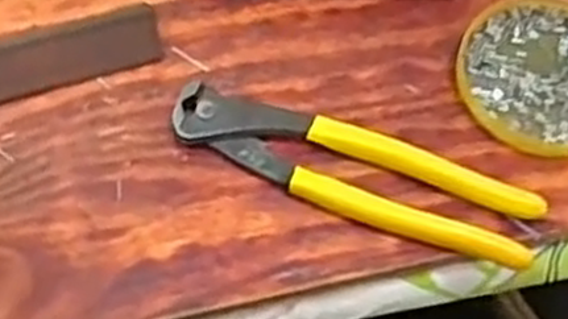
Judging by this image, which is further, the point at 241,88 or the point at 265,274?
the point at 241,88

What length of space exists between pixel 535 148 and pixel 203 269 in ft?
0.54

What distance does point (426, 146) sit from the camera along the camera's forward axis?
0.47 metres

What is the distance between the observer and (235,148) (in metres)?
0.44

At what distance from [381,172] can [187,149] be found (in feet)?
0.29

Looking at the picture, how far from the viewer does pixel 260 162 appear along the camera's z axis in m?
0.44

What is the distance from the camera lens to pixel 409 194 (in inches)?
17.80

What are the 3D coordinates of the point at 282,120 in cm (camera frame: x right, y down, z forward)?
(-0.1, -1.8, 45.5)

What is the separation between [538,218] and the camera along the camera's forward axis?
44.1 cm

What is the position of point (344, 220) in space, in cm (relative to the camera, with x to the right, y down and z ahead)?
(2.6, 2.7, 43.7)

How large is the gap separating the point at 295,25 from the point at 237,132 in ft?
0.25

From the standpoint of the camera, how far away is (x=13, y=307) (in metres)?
0.41

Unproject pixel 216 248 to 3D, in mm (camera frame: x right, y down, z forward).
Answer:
(-29, 39, 426)

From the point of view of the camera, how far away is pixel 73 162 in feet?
1.44

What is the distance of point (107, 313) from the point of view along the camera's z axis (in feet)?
1.33

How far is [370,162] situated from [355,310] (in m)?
0.07

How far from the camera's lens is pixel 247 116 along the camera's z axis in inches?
17.68

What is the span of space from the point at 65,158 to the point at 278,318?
0.12 meters

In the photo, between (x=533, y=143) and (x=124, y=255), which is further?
(x=533, y=143)

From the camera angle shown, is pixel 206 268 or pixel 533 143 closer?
pixel 206 268

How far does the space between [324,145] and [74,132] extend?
11.5 centimetres
